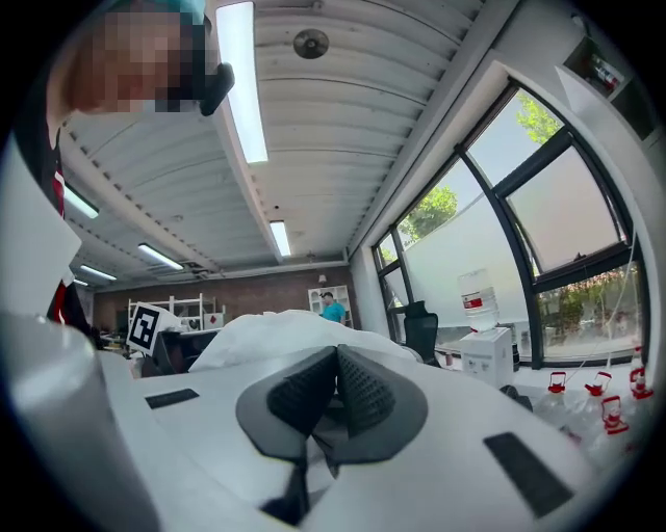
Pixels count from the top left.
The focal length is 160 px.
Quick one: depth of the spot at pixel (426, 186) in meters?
~2.01 m

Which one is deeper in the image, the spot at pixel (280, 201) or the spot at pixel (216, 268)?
the spot at pixel (216, 268)

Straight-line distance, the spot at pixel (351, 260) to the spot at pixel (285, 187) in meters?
~3.20 m

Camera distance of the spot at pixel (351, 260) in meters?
~4.98 m

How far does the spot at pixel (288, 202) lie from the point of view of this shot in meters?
~2.53 m

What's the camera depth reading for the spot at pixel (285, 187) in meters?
~2.21 m

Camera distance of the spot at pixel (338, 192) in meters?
~2.50 m

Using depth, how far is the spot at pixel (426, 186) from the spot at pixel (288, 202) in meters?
~2.21 m

